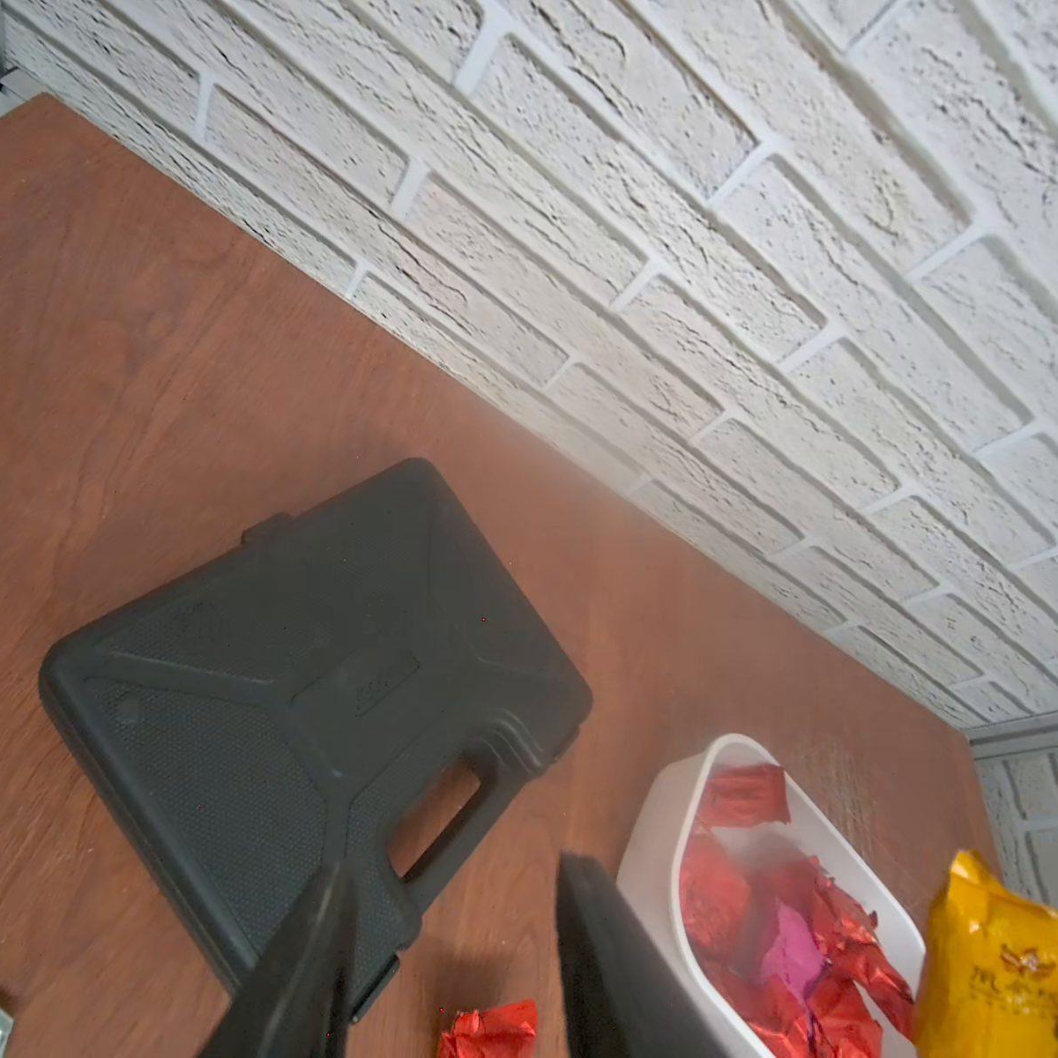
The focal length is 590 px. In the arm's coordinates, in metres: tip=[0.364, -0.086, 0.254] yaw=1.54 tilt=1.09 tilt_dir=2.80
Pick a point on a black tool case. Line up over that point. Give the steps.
Black tool case: pixel (266, 707)
Where the gripper would land: (224, 903)
Offset right in the picture ≈ 0.004 m
Offset up in the picture ≈ 0.071 m
Picture right, in the arm's axes = (cos(yaw), sin(yaw)) = (cos(1.54), sin(1.54)) = (0.031, 1.000)
Picture up, in the arm's axes = (-sin(yaw), cos(yaw)) = (-1.000, 0.031)
Move = offset right × picture right + offset up × picture up = 0.004 × (0.031, 1.000) + 0.071 × (-1.000, 0.031) = (-0.071, 0.006) m
Goal = tip + move = (0.364, -0.086) + (-0.071, 0.006) = (0.293, -0.080) m
Length of the move = √((-0.071)² + 0.006²) = 0.071 m
Lined up to begin with (within 0.02 m)? 0.071 ≥ 0.02, so no
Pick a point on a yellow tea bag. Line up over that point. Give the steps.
Yellow tea bag: pixel (1018, 960)
Where the gripper would land: (224, 903)
Offset right in the picture ≈ 0.333 m
Offset up in the picture ≈ -0.022 m
Picture right, in the arm's axes = (cos(yaw), sin(yaw)) = (cos(1.54), sin(1.54)) = (0.031, 1.000)
Picture up, in the arm's axes = (-sin(yaw), cos(yaw)) = (-1.000, 0.031)
Move = offset right × picture right + offset up × picture up = 0.333 × (0.031, 1.000) + (-0.022) × (-1.000, 0.031) = (0.032, 0.332) m
Goal = tip + move = (0.364, -0.086) + (0.032, 0.332) = (0.396, 0.246) m
Length of the move = √(0.032² + 0.332²) = 0.334 m
Lined up to begin with (within 0.02 m)? 0.334 ≥ 0.02, so no
